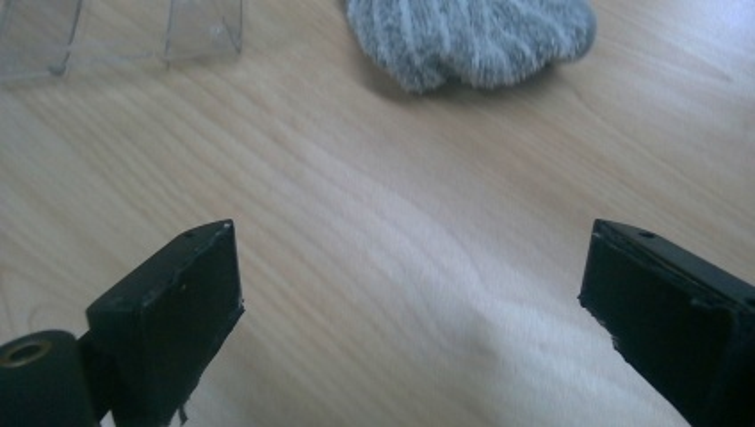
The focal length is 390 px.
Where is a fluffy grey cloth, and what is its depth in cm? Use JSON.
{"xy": [483, 41], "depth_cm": 17.0}
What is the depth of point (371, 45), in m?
0.182
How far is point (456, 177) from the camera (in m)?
0.176
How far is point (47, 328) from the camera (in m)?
0.159
